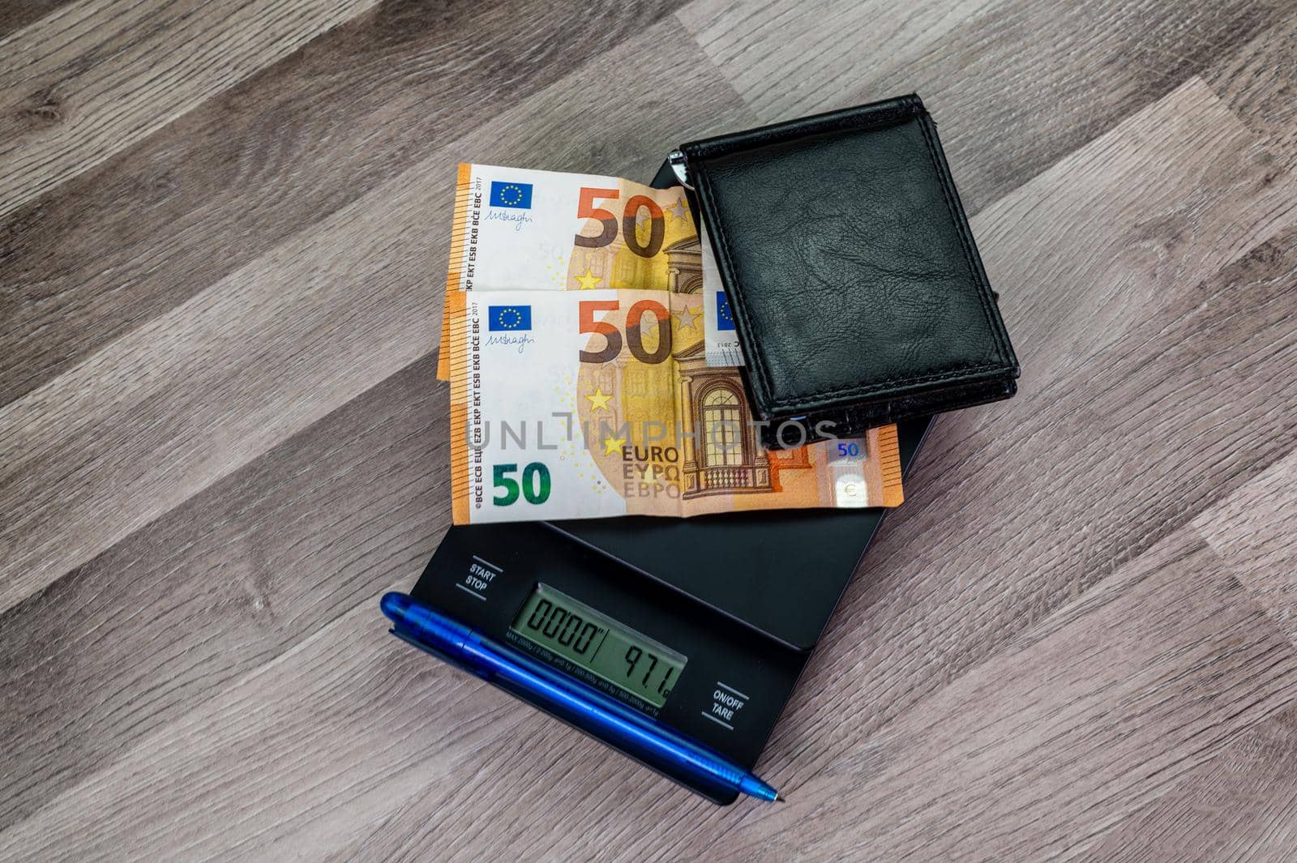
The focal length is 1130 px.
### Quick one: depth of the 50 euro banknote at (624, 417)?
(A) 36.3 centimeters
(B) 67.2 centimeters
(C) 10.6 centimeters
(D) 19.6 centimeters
(A) 36.3 centimeters

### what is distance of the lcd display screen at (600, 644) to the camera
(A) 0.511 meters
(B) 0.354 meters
(B) 0.354 meters

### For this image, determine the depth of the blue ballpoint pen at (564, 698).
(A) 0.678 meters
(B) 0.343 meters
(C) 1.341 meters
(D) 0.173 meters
(B) 0.343 meters

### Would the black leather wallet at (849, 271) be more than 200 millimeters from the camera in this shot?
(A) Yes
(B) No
(A) Yes

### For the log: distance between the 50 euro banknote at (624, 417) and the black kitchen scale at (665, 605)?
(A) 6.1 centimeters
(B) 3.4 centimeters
(A) 6.1 centimeters

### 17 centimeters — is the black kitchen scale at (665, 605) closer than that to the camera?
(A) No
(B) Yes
(A) No

